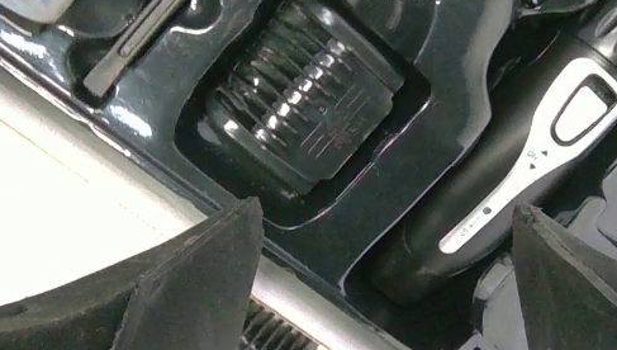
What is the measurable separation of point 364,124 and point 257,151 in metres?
0.032

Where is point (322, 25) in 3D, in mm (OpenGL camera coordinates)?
(4, 42, -155)

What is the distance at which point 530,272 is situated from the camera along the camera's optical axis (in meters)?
0.119

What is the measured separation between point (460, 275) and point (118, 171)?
0.111m

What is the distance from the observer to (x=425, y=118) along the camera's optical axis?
159mm

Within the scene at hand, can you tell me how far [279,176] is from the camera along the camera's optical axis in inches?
6.63

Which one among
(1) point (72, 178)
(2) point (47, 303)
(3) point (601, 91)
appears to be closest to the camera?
(2) point (47, 303)

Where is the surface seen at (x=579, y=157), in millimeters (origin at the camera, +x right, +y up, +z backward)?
(85, 5, -162)

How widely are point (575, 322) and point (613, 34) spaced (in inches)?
4.04

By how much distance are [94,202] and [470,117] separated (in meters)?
0.142

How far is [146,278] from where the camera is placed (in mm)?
97

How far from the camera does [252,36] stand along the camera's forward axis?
157 mm

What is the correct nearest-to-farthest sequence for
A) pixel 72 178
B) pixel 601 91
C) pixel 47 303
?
pixel 47 303
pixel 601 91
pixel 72 178

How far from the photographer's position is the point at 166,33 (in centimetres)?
15.2

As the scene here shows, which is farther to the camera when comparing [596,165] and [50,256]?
[50,256]

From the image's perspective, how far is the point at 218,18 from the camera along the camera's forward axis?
0.499 ft

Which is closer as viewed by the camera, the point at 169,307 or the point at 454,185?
the point at 169,307

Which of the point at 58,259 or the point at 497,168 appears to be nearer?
the point at 497,168

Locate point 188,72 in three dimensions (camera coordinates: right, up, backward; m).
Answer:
(-0.032, 0.028, -0.155)

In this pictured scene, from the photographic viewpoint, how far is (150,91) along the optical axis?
0.156 m

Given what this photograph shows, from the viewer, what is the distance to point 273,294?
6.58 inches

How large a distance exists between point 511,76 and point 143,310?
0.407ft

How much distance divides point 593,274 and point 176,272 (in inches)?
2.84
